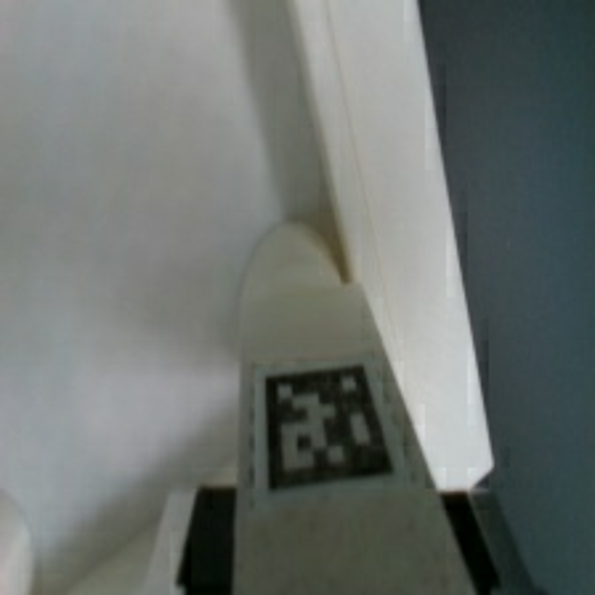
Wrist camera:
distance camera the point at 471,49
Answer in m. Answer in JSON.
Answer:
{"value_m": 0.133}
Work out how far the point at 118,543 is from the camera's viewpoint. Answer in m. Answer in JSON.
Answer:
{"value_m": 0.143}
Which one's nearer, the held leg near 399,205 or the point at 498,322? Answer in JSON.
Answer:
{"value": "held leg near 399,205"}
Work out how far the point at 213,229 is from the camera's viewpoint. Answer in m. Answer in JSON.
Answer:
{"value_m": 0.129}
